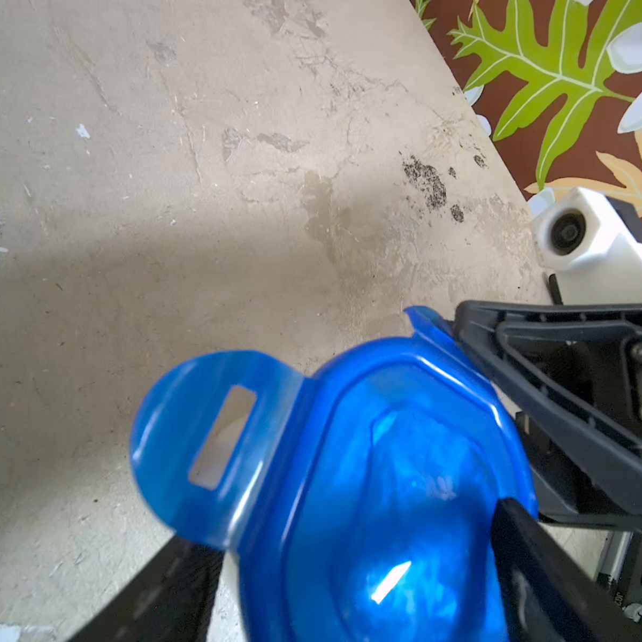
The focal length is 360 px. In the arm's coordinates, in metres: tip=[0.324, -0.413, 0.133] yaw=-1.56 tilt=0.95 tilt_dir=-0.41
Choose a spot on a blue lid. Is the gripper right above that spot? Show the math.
Blue lid: pixel (378, 458)
Going straight down, the gripper lands at: (363, 520)
Error right in the image ≈ -0.006 m (as if seen from straight overhead; perspective puts the point's pixel right of the landing spot)
Error up in the image ≈ 0.014 m
Image right, in the arm's axes = (cos(yaw), sin(yaw)) = (cos(-1.56), sin(-1.56)) = (0.011, -1.000)
Image up, in the arm's axes = (-sin(yaw), cos(yaw)) = (1.000, 0.011)
Move = error right × image right + error up × image up = -0.006 × (0.011, -1.000) + 0.014 × (1.000, 0.011) = (0.014, 0.006) m
Goal = tip + move = (0.324, -0.413) + (0.014, 0.006) = (0.338, -0.407) m
Length of the move = √(0.014² + 0.006²) = 0.015 m
Lined up (within 0.02 m)? 0.015 < 0.02, so yes
